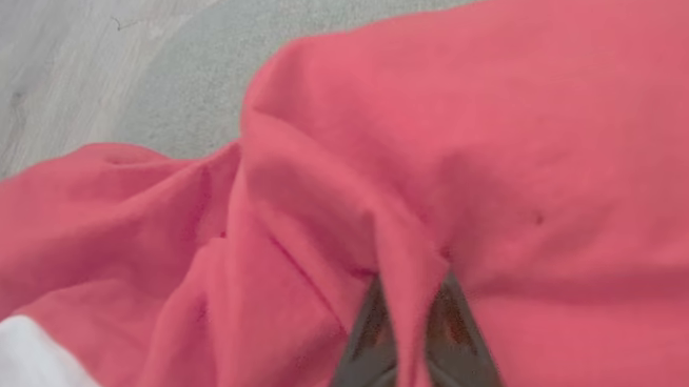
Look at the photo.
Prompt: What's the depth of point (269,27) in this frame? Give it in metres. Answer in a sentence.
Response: Looking through the camera, point (269,27) is about 0.253 metres away.

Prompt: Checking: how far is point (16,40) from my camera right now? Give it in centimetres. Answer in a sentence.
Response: Point (16,40) appears at a camera distance of 99.0 centimetres.

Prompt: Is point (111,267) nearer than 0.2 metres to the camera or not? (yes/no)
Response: yes

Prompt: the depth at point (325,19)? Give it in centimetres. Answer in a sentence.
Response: In camera coordinates, point (325,19) has a depth of 24.2 centimetres.

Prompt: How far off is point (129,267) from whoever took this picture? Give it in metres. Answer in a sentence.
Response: The depth of point (129,267) is 0.150 metres.

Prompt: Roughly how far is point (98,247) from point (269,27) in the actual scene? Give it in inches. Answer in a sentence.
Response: Taking depth into account, point (98,247) and point (269,27) are 5.6 inches apart.

